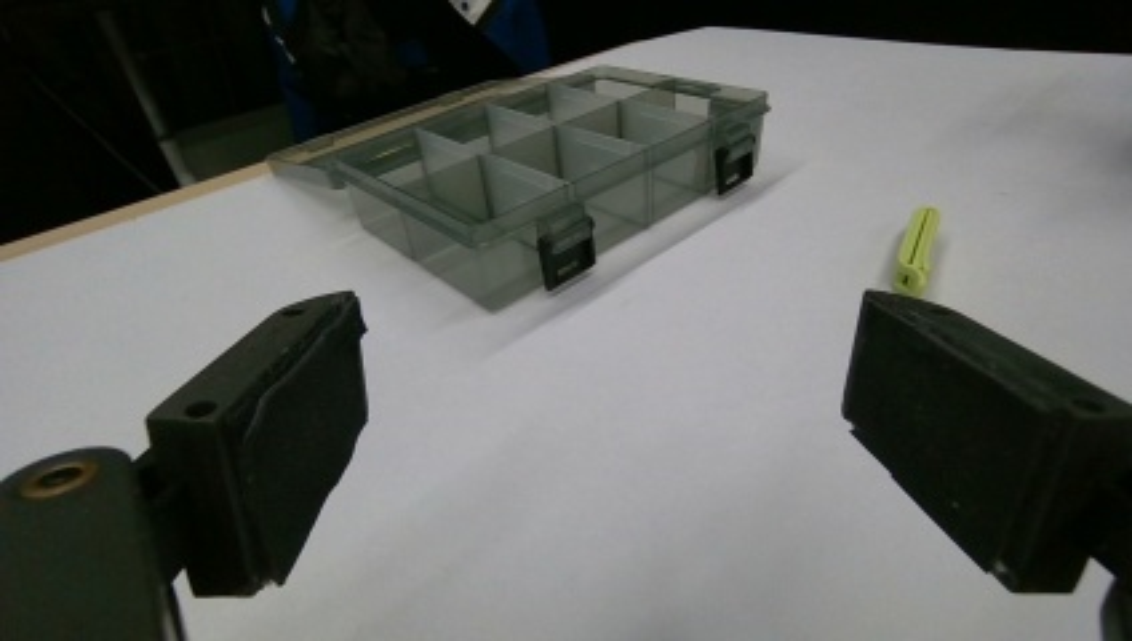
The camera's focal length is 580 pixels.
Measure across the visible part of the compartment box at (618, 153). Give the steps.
Actual size ≈ 21.5 cm
Edges: (376, 234), (766, 104)
Apparent size = √((766 - 376)² + (234 - 104)²) = 411 px
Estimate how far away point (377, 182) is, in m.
0.267
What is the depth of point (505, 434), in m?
0.185
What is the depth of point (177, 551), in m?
0.063
